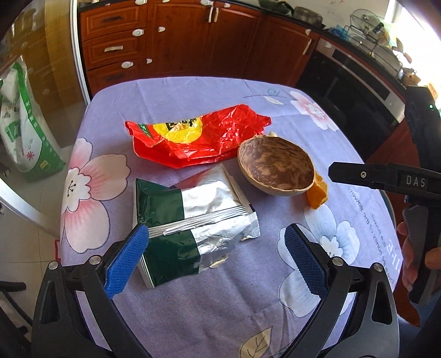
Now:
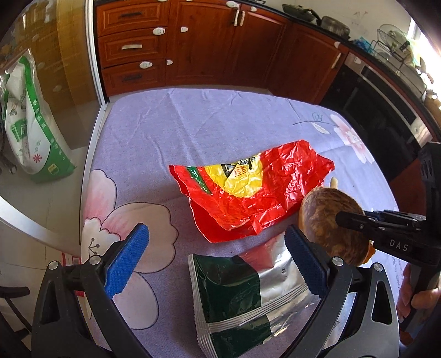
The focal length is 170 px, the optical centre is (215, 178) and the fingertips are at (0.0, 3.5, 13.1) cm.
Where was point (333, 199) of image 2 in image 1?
[279, 147]
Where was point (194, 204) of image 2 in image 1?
[136, 139]
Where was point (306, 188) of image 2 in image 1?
[241, 138]
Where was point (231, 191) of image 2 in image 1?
[170, 139]
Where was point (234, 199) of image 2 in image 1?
[172, 143]
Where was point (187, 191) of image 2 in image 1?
[132, 133]
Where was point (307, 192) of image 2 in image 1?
[242, 141]
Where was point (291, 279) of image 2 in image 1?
[217, 202]
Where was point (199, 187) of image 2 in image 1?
[143, 133]
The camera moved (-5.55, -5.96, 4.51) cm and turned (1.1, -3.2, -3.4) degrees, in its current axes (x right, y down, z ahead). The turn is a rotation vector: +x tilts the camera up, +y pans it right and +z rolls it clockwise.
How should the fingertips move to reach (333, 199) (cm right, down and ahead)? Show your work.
In image 1: (279, 147)
Lens distortion: too large to triangulate
Estimated depth ~ 16.9 cm
Right of the camera ~ 14.3 cm
Down from the camera ~ 2.5 cm
Offset = (right, down, depth) - fingertips = (14.3, 2.5, 16.9) - (0.0, 3.5, 13.1) = (14.3, -1.0, 3.8) cm
Between the fingers? no
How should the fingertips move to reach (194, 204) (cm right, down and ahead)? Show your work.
In image 1: (136, 139)
Lens distortion: too large to triangulate
Estimated depth ~ 11.4 cm
Right of the camera = (x - centre x) * depth / focal length = (194 - 215) * 11.4 / 170 = -1.4 cm
Down from the camera = (y - centre y) * depth / focal length = (204 - 178) * 11.4 / 170 = 1.7 cm
Offset = (right, down, depth) - fingertips = (-1.4, 1.7, 11.4) - (0.0, 3.5, 13.1) = (-1.4, -1.8, -1.7) cm
Between the fingers? no
